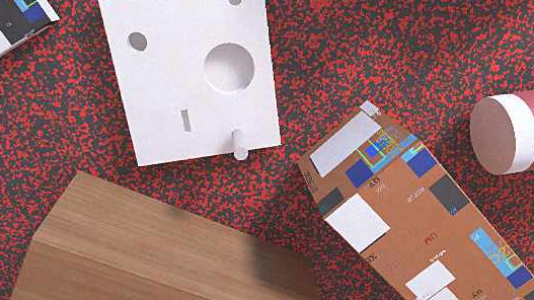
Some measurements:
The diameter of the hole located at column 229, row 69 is 0.035 m.
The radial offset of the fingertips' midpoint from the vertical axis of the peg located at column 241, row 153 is 0.016 m.
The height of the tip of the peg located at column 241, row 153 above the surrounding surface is 0.039 m.
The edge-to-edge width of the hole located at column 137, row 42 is 0.013 m.
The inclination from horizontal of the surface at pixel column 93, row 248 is 90 deg.
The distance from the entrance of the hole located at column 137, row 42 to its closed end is 0.010 m.
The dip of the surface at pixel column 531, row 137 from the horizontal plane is 14 deg.
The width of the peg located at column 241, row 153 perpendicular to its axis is 0.009 m.
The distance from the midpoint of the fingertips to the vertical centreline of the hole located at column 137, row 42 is 0.080 m.
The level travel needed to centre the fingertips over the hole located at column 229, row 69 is 0.043 m.
